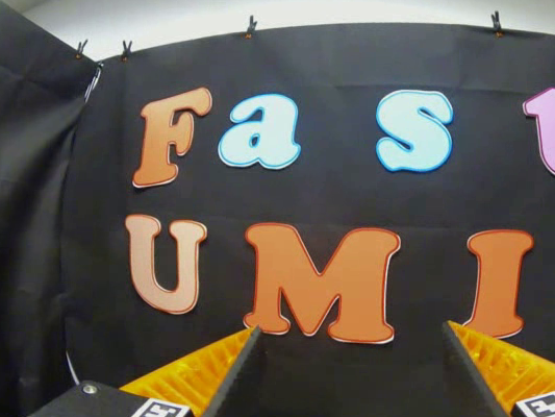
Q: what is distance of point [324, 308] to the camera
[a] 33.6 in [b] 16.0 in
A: a
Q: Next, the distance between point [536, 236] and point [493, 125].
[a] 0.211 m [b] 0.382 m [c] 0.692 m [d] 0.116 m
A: b
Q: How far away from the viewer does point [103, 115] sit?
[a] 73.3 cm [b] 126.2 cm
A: b
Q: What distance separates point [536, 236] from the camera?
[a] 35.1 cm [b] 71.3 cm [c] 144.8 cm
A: b
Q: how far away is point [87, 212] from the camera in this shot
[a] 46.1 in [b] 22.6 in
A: a
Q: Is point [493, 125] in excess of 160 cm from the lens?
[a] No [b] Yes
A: a
